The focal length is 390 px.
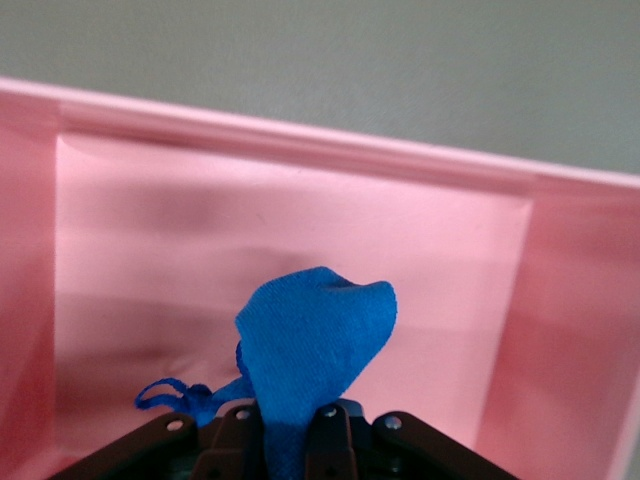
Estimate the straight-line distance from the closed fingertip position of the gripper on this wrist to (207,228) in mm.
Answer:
118

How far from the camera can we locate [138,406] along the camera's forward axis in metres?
0.256

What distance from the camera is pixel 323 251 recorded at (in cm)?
24.8

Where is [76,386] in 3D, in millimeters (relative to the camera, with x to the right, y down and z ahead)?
(-163, 96, 254)

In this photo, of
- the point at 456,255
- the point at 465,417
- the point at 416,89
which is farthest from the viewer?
the point at 465,417

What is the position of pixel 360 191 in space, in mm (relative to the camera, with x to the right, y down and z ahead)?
(24, -31, 243)

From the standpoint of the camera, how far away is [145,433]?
0.107 m

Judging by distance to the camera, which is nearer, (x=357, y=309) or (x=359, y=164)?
(x=357, y=309)

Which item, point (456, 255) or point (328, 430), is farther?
point (456, 255)

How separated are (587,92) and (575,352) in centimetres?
16.4

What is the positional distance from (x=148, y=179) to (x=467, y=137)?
0.199 meters

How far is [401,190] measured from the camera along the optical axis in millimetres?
247

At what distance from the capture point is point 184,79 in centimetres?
22.1

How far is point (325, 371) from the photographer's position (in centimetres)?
12.6

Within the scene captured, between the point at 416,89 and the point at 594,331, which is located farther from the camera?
the point at 416,89

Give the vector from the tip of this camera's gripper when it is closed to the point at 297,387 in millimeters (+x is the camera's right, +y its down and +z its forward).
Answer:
(3, -14, -43)

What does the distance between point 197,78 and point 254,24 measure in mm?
45

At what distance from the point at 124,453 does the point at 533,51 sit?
11.29 inches

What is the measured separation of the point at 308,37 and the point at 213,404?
20.8 centimetres

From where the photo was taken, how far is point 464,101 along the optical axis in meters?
0.240

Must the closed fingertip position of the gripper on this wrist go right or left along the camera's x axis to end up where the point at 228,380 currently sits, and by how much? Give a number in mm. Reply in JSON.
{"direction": "left", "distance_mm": 53}

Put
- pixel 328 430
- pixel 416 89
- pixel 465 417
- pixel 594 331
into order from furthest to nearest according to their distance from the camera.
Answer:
pixel 465 417 → pixel 416 89 → pixel 594 331 → pixel 328 430

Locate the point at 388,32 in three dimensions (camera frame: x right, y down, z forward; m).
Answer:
(0.039, -0.123, 0.227)

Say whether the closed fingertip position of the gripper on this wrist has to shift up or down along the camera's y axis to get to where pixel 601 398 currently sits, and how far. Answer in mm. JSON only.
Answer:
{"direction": "down", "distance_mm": 20}

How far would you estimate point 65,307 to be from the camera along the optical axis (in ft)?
0.795

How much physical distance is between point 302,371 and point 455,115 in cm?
19.1

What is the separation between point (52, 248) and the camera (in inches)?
9.20
